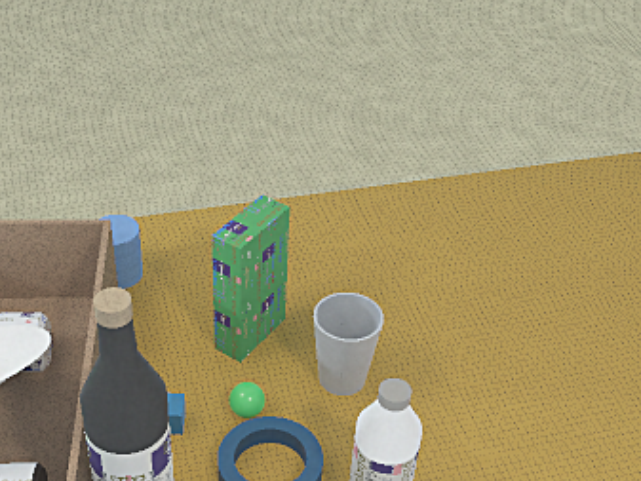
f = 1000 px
Looking at the bottle at (128, 428) and the box at (250, 276), the camera sits closer to the bottle.
The spot at (52, 468) lies at roughly 40.6 inches from the camera.
The depth at the cup at (343, 354) is 42.5 inches.
In camera coordinates, the spot at (301, 413) has a depth of 43.8 inches.
Of the two, the spot at (571, 192) and the spot at (71, 345), the one nearest the camera is the spot at (71, 345).
The spot at (160, 120) is at a depth of 115.6 inches.
The spot at (427, 213) is at a depth of 55.3 inches.
The z-distance from the camera to the spot at (297, 413) is 43.8 inches.
